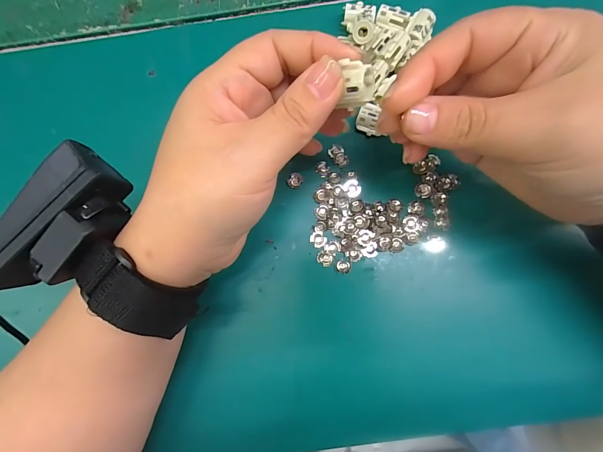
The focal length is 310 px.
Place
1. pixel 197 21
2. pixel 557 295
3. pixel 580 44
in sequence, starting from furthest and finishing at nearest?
1. pixel 197 21
2. pixel 557 295
3. pixel 580 44

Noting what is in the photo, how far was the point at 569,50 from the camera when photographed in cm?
11.5

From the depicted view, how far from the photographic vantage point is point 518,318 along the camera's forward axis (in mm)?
233

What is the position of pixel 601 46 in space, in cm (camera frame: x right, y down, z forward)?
(10.6, -6.3, 11.3)

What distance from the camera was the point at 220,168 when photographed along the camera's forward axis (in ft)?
0.40

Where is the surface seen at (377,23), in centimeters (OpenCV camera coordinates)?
(5.3, -14.3, 22.4)

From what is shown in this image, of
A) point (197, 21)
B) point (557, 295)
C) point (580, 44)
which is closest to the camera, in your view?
point (580, 44)

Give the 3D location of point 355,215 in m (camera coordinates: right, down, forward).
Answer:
(0.035, -0.007, 0.204)

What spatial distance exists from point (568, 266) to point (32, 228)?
0.941 ft

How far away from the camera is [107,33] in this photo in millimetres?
243

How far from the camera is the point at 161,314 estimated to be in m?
0.14

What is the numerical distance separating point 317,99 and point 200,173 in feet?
0.19

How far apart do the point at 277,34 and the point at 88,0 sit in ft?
0.69

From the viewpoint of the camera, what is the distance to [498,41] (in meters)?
0.12

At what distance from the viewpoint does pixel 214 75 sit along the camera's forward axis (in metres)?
0.13

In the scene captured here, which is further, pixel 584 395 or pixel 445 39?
pixel 584 395

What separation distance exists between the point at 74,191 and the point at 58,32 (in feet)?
0.64

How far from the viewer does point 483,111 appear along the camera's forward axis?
123 mm

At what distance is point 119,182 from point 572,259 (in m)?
0.26

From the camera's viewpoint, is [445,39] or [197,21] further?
[197,21]

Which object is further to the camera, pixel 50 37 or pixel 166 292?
pixel 50 37

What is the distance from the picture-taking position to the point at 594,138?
0.11 m
